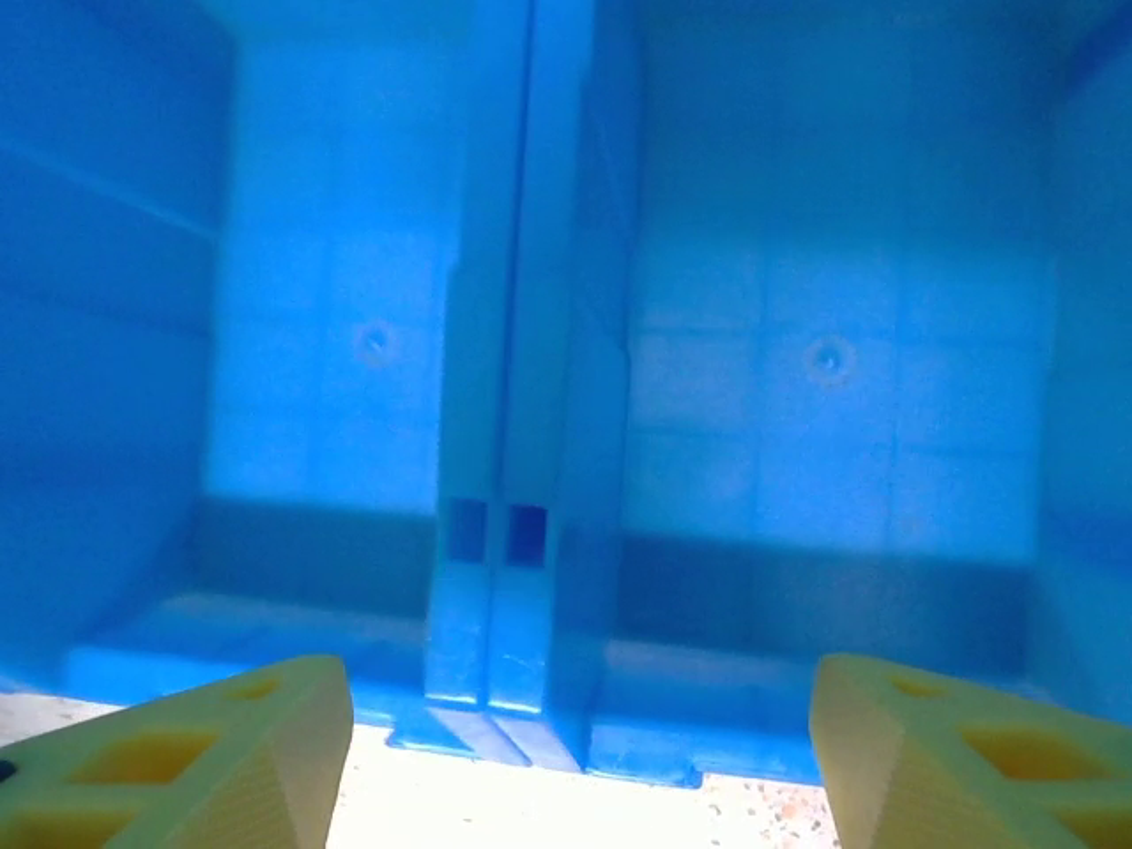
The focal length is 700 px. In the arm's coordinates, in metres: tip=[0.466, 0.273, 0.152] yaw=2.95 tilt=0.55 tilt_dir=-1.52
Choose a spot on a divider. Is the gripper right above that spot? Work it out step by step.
Divider: at (522, 354)
Where the gripper would land: (638, 568)
Error right in the image ≈ -0.014 m
Error up in the image ≈ 0.051 m
Image right, in the arm's axes = (cos(yaw), sin(yaw)) = (cos(2.95), sin(2.95)) = (-0.982, 0.190)
Image up, in the arm's axes = (-sin(yaw), cos(yaw)) = (-0.190, -0.982)
Move = error right * image right + error up * image up = -0.014 * (-0.982, 0.190) + 0.051 * (-0.190, -0.982) = (0.004, -0.053) m
Goal = tip + move = (0.466, 0.273) + (0.004, -0.053) = (0.470, 0.220) m
Length of the move = sqrt(0.004^2 + (-0.053)^2) = 0.053 m
Lined up (within 0.02 m)? 0.053 >= 0.02, so no
